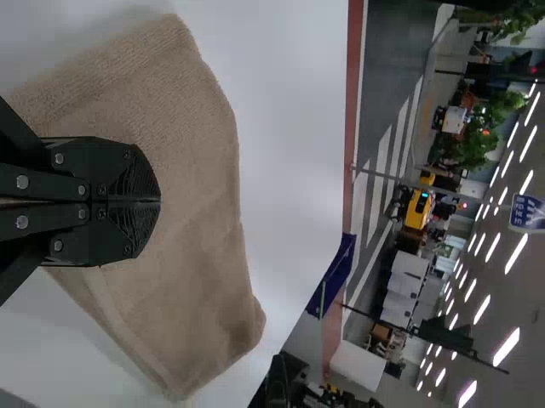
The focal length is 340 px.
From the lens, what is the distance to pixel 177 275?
1.044ft

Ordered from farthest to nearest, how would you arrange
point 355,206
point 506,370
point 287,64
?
1. point 506,370
2. point 355,206
3. point 287,64

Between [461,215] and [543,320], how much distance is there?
170.17 inches

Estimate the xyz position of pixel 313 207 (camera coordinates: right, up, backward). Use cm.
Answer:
(8.1, -1.4, -64.8)

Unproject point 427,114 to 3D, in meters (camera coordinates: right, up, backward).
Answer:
(3.526, 1.959, -7.517)

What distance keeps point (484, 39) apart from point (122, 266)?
10.728 m

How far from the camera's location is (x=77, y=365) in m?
0.274

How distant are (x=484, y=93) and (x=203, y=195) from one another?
40.687ft

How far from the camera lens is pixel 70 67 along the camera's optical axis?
0.199 metres

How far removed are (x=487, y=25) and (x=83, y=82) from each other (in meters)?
9.073

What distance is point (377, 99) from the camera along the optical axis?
12.802 feet

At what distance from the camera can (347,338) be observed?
6919 mm

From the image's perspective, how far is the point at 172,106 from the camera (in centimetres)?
25.3

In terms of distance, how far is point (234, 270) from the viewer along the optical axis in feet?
1.273

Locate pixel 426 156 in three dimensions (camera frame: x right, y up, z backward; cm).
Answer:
(431.0, 123.1, -930.5)

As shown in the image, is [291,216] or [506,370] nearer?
[291,216]

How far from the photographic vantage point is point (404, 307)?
28.375 ft

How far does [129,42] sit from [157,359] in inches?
11.45

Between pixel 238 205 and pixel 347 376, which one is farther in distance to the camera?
pixel 347 376

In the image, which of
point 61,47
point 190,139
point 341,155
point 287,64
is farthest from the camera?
point 341,155

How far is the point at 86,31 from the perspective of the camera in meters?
0.208

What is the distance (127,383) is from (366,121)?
12.519 ft

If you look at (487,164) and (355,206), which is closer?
(355,206)
